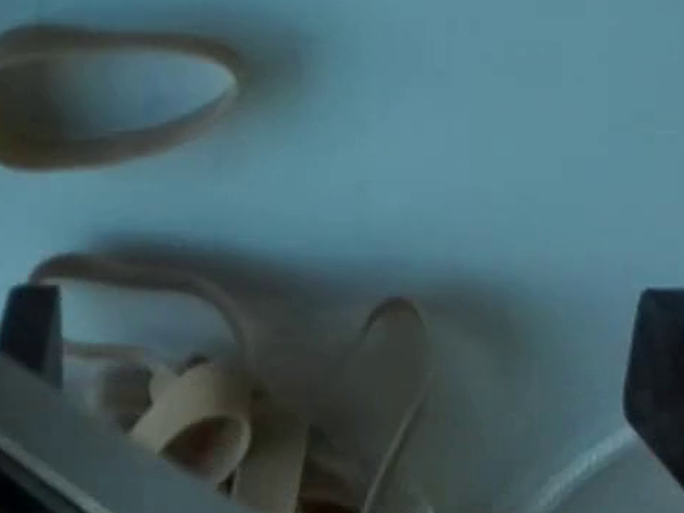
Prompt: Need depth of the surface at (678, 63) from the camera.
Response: 21.2 cm

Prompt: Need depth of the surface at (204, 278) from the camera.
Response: 23.2 cm

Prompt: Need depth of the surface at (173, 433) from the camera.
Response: 21.5 cm

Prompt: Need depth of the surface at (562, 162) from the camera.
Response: 22.4 cm

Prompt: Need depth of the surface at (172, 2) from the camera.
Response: 19.3 cm

